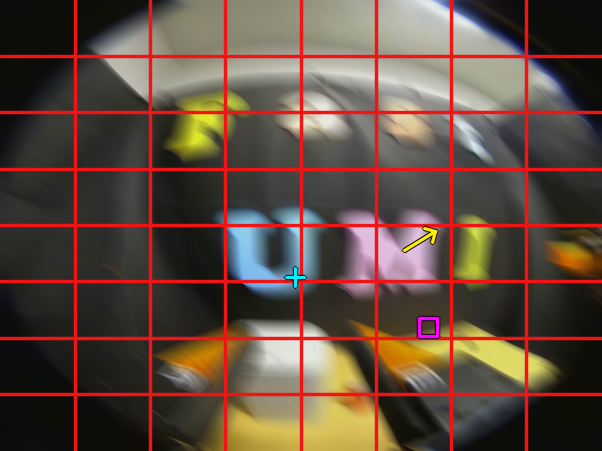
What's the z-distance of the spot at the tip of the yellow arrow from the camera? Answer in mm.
Approximately 672mm.

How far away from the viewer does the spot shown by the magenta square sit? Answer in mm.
It's 675mm away.

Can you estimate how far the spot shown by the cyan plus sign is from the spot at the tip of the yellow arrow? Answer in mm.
It comes to 562mm.

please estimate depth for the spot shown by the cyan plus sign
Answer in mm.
Approximately 697mm.

